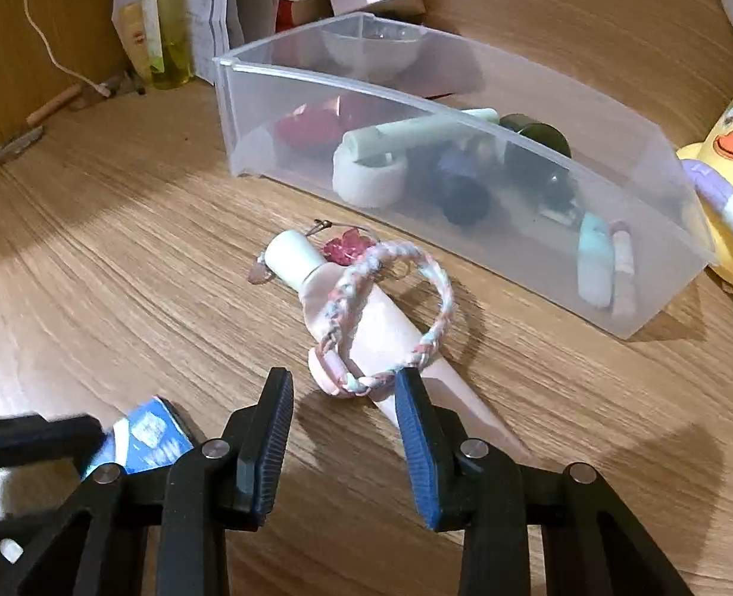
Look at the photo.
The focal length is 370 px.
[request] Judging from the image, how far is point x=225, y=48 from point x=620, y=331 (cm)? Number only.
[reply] 36.6
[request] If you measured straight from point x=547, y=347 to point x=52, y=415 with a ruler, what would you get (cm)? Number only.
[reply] 22.9
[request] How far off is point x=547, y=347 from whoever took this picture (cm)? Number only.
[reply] 15.9
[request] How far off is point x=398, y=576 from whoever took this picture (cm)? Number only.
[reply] 9.8
